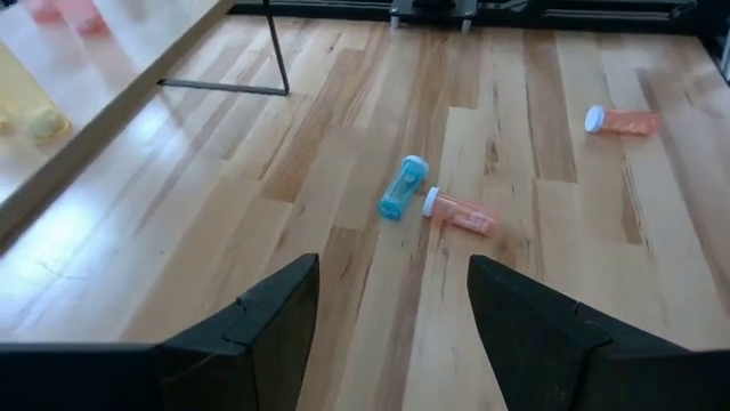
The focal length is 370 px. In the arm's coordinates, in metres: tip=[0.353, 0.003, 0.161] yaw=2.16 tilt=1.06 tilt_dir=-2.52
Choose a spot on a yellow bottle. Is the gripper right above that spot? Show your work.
Yellow bottle: at (31, 113)
Going straight down, the gripper lands at: (400, 410)
Offset right in the image ≈ -0.196 m
Offset up in the image ≈ 0.113 m
Image right, in the arm's axes = (cos(yaw), sin(yaw)) = (cos(2.16), sin(2.16)) = (-0.556, 0.831)
Image up, in the arm's axes = (-sin(yaw), cos(yaw)) = (-0.831, -0.556)
Move = offset right × image right + offset up × image up = -0.196 × (-0.556, 0.831) + 0.113 × (-0.831, -0.556) = (0.015, -0.226) m
New position = tip + move = (0.353, 0.003) + (0.015, -0.226) = (0.368, -0.223) m
Distance to move = √(0.015² + (-0.226)²) = 0.226 m
Lined up (within 0.02 m)? 0.226 ≥ 0.02, so no
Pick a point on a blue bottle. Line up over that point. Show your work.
Blue bottle: at (408, 178)
Going straight down, the gripper lands at: (400, 410)
Offset right in the image ≈ 0.019 m
Offset up in the image ≈ 0.193 m
Image right, in the arm's axes = (cos(yaw), sin(yaw)) = (cos(2.16), sin(2.16)) = (-0.556, 0.831)
Image up, in the arm's axes = (-sin(yaw), cos(yaw)) = (-0.831, -0.556)
Move = offset right × image right + offset up × image up = 0.019 × (-0.556, 0.831) + 0.193 × (-0.831, -0.556) = (-0.171, -0.092) m
New position = tip + move = (0.353, 0.003) + (-0.171, -0.092) = (0.182, -0.089) m
Distance to move = √((-0.171)² + (-0.092)²) = 0.194 m
Lined up already (within 0.02 m)? 0.194 ≥ 0.02, so no
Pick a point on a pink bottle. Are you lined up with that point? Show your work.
Pink bottle: at (457, 211)
Going straight down, the gripper lands at: (400, 410)
Offset right in the image ≈ 0.057 m
Offset up in the image ≈ 0.151 m
Image right, in the arm's axes = (cos(yaw), sin(yaw)) = (cos(2.16), sin(2.16)) = (-0.556, 0.831)
Image up, in the arm's axes = (-sin(yaw), cos(yaw)) = (-0.831, -0.556)
Move = offset right × image right + offset up × image up = 0.057 × (-0.556, 0.831) + 0.151 × (-0.831, -0.556) = (-0.157, -0.037) m
New position = tip + move = (0.353, 0.003) + (-0.157, -0.037) = (0.196, -0.034) m
Distance to move = √((-0.157)² + (-0.037)²) = 0.161 m
Lined up (within 0.02 m)? 0.161 ≥ 0.02, so no
